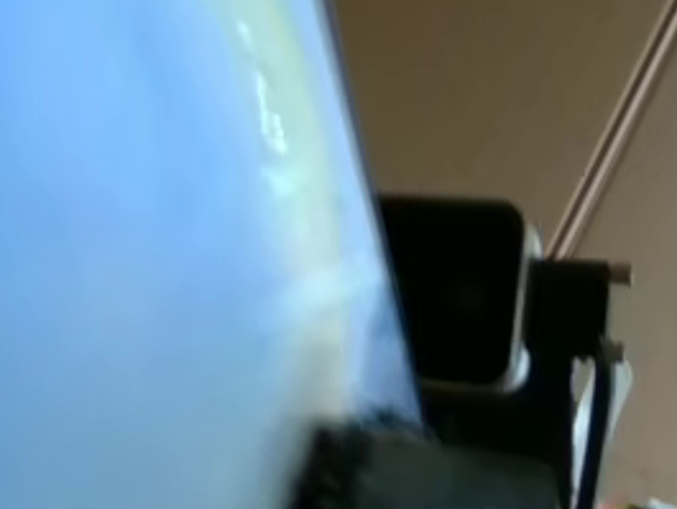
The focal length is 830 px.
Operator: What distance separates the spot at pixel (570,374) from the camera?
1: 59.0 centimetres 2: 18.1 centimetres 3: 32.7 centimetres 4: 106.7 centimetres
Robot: 2
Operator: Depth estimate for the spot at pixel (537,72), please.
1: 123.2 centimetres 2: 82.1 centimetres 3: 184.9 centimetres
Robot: 2
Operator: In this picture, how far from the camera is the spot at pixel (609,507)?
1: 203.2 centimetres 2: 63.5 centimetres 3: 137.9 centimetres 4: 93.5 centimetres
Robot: 4
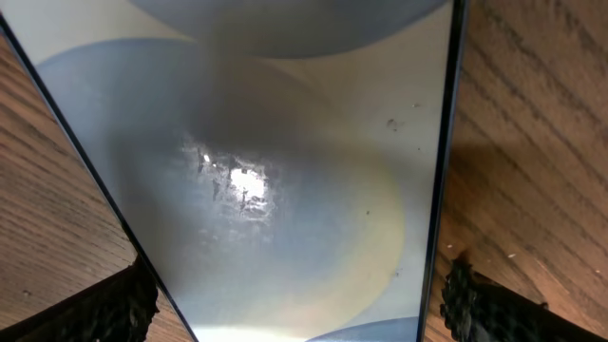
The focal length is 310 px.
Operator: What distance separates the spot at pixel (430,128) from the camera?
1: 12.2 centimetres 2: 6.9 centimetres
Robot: 2
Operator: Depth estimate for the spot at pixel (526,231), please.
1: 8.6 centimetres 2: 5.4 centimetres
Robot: 1
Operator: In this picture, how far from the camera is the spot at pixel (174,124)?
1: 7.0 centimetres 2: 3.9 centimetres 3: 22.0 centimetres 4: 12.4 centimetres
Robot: 1
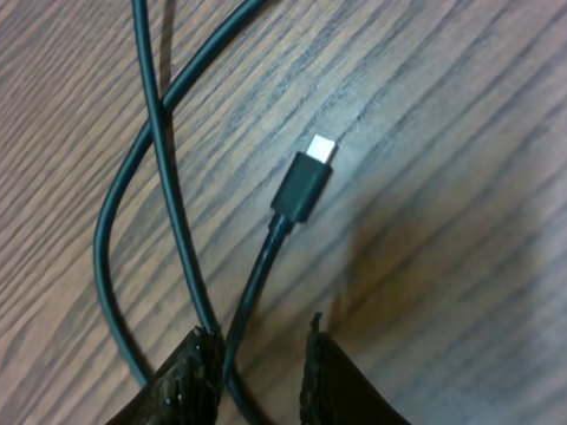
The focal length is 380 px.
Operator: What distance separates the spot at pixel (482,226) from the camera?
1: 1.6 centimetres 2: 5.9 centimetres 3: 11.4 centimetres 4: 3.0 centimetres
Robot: 3
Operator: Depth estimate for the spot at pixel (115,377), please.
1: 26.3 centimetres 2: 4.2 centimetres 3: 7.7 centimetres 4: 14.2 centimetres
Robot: 4
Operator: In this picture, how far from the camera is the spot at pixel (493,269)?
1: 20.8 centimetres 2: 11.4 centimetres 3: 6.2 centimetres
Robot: 2
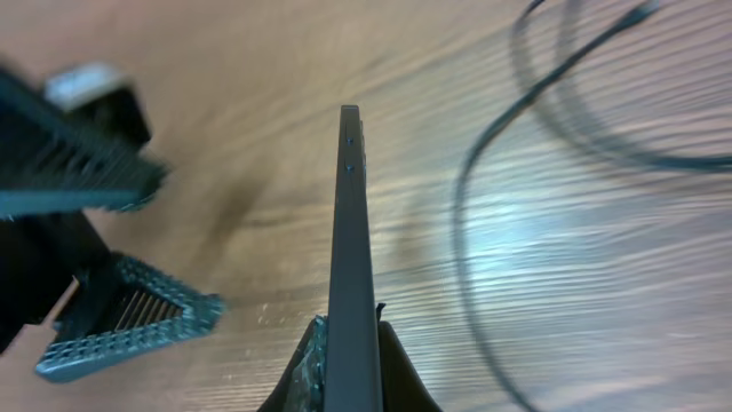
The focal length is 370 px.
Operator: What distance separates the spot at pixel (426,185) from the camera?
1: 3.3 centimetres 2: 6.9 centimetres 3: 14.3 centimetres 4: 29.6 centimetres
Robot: 4
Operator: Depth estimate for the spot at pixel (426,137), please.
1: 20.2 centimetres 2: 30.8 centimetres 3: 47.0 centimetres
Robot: 2
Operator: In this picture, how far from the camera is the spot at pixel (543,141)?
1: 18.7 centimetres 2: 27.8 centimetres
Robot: 2
